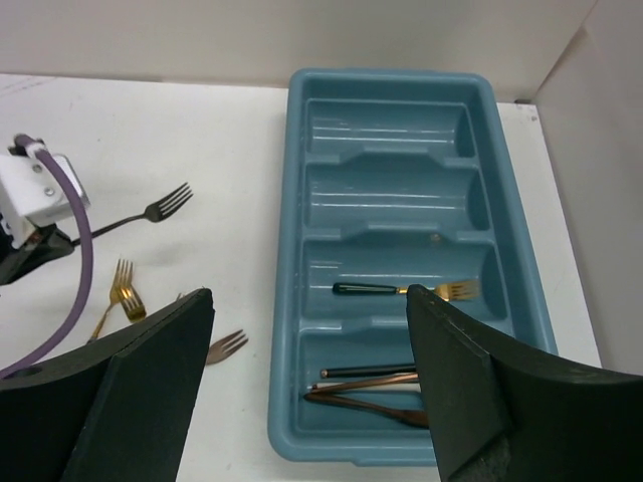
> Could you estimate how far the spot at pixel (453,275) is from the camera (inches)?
~20.8 in
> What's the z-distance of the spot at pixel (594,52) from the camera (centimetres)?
~55.6 cm
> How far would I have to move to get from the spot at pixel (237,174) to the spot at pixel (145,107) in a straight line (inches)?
~8.4 in
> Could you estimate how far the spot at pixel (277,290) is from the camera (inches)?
~17.1 in
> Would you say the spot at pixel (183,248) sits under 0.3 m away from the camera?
no
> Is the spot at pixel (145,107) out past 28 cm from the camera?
yes
